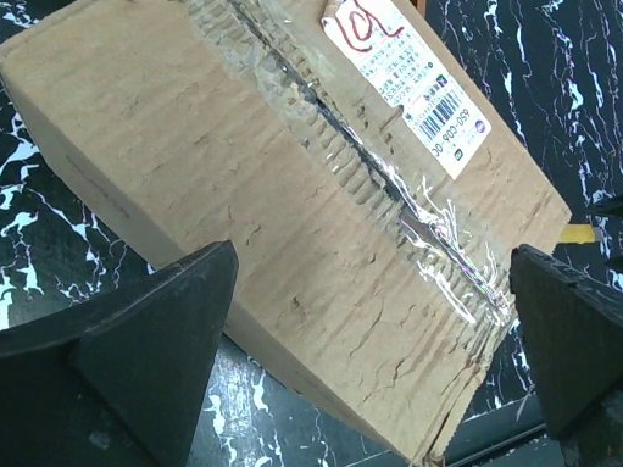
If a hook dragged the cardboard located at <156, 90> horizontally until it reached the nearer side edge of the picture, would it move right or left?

Left

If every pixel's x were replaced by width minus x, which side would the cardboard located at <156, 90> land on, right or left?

Right

